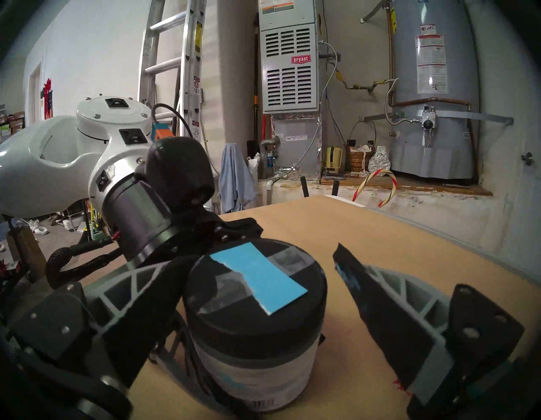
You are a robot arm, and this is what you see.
- point (393, 281) distance to camera: 0.08 m
- distance camera to point (364, 252): 0.25 m
- Euclidean point (123, 76)–point (297, 122): 1.67 m
